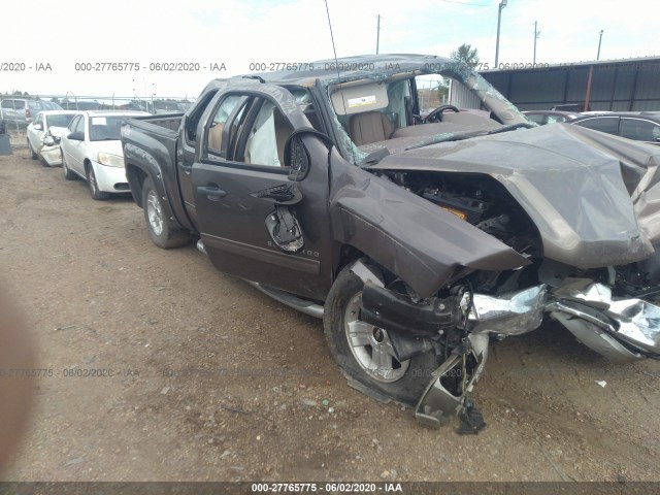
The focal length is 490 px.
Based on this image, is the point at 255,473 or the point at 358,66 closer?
the point at 255,473

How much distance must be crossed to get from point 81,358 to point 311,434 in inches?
73.8

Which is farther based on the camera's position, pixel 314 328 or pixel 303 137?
pixel 314 328

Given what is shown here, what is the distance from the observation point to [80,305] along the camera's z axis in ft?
14.2

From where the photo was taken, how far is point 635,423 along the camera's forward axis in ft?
8.92

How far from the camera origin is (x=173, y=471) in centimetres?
244

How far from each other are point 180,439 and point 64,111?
41.4 feet

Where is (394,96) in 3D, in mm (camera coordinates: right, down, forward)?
(556, -1304, 4195)

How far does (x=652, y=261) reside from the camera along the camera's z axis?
2945mm

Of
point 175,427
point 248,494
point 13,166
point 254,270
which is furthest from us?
point 13,166

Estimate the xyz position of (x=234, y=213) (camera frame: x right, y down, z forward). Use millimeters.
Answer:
(-710, -249, 3619)

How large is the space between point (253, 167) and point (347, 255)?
1.00 m

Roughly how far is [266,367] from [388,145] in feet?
5.87

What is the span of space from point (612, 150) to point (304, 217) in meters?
2.00

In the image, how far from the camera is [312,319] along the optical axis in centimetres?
397

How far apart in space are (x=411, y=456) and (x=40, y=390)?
2384 millimetres

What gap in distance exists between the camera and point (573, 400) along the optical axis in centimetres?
292

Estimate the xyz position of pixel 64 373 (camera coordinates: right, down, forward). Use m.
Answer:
(-1.81, 0.86, 3.31)

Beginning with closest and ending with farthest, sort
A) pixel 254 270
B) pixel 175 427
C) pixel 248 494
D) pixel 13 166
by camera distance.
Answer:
pixel 248 494 < pixel 175 427 < pixel 254 270 < pixel 13 166

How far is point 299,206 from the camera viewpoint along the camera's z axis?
10.3 ft

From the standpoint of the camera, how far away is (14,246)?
5.97m

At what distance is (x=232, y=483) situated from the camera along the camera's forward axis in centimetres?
236

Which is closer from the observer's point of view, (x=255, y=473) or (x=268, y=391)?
(x=255, y=473)
